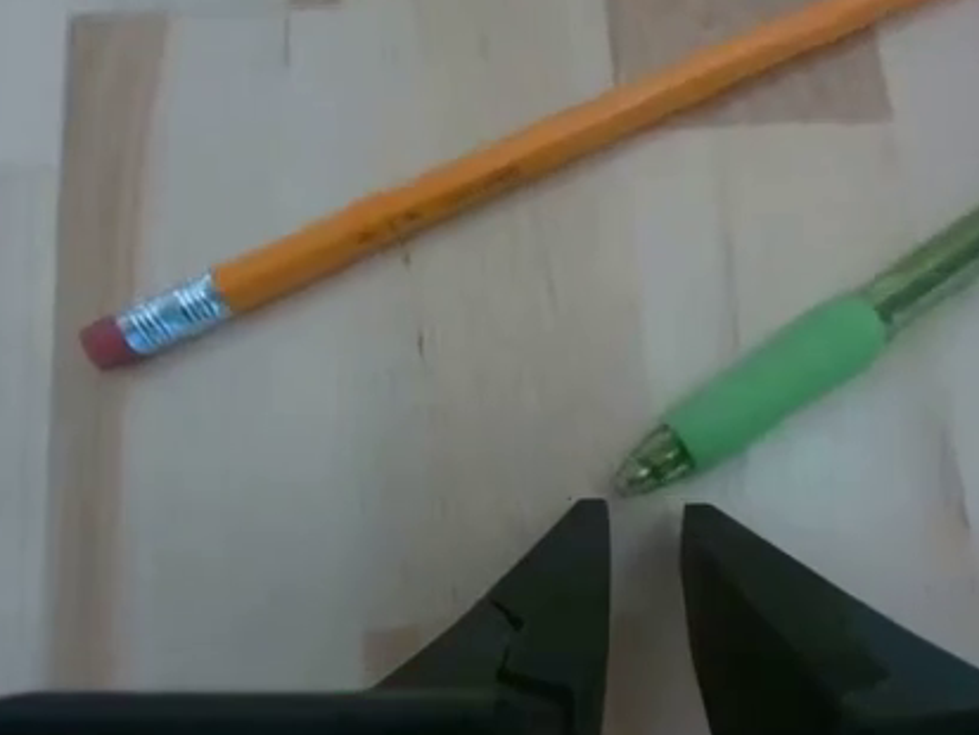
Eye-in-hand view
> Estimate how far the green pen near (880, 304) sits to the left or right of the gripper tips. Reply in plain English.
Best guess: 3.5 centimeters to the right.
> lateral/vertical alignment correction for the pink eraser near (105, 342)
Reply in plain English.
Jog 7.7 centimeters to the left and 2.5 centimeters up.
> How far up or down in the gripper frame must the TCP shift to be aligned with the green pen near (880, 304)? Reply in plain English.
2.9 centimeters up in the wrist view.
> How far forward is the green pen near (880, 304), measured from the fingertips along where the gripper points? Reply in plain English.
Close to 1.6 centimeters.
